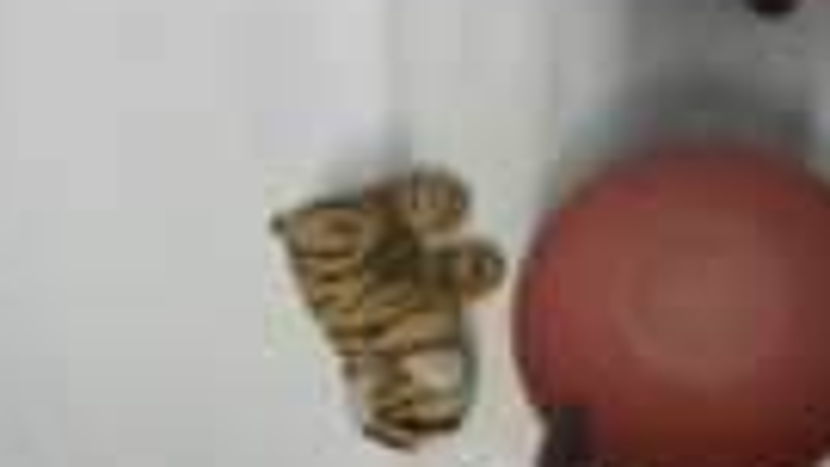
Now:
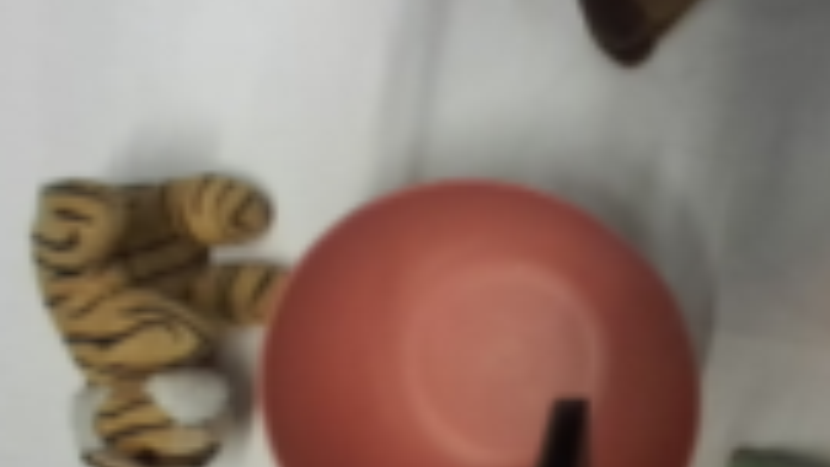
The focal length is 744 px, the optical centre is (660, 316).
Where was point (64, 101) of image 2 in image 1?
[274, 128]
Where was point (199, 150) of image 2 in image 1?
[398, 152]
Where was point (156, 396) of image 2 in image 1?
[415, 372]
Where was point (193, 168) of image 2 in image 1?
[398, 170]
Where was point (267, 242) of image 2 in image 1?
[469, 224]
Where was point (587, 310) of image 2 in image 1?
[761, 243]
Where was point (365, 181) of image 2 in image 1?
[545, 156]
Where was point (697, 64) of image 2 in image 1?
out of view
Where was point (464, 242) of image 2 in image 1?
[653, 199]
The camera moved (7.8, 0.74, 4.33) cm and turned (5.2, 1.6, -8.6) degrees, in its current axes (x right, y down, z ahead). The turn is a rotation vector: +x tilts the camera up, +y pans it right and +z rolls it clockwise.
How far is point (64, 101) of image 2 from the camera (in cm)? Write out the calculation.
Match in image 1: (274, 128)
Lens distortion: small
Corrected for the turn = (274, 128) rotated by (-5.2, -1.6, 8.6) degrees = (284, 140)
Disparity in x = 284 - 64 = 220 px
Pixels from centre = 284 - 660 = -376 px
Depth = (focal length * move right - pixels from centre * move ahead) / disparity = (744 * 7.8 - (-376) * 4.33) / 220 = (5803.2 - (-1628.08)) / 220 = 7431.28 / 220 = 33.8 cm
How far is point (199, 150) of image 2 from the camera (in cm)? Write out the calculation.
Match in image 1: (398, 152)
Lens distortion: small
Corrected for the turn = (398, 152) rotated by (-5.2, -1.6, 8.6) degrees = (402, 182)
Disparity in x = 402 - 199 = 203 px
Pixels from centre = 402 - 660 = -258 px
Depth = (focal length * move right - pixels from centre * move ahead) / disparity = (744 * 7.8 - (-258) * 4.33) / 203 = (5803.2 - (-1117.14)) / 203 = 6920.34 / 203 = 34.1 cm
